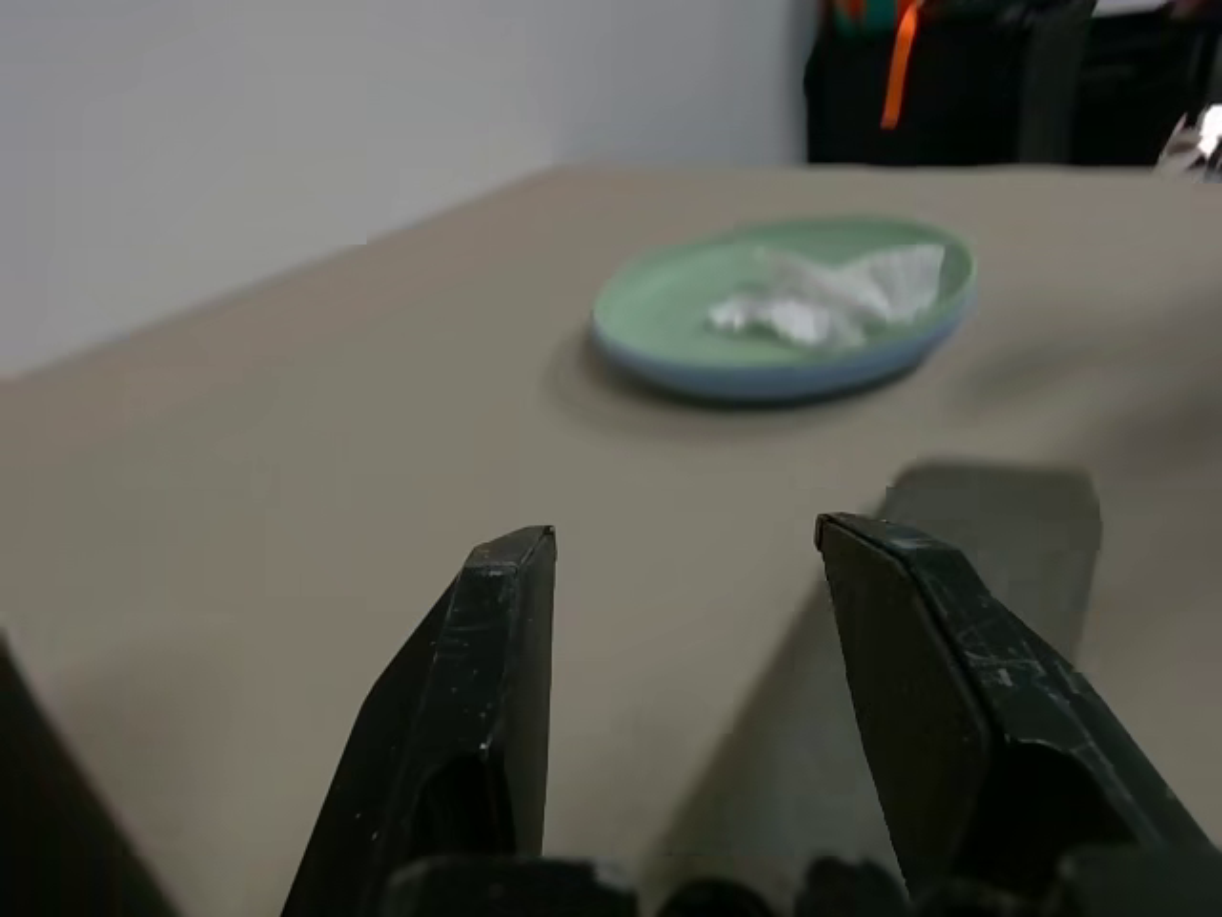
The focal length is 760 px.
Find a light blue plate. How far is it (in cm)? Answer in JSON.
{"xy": [652, 314], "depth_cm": 39.7}
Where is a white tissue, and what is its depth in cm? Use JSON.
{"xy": [812, 304], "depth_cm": 37.6}
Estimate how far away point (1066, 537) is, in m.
0.214
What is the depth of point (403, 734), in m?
0.062
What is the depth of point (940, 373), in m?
0.318
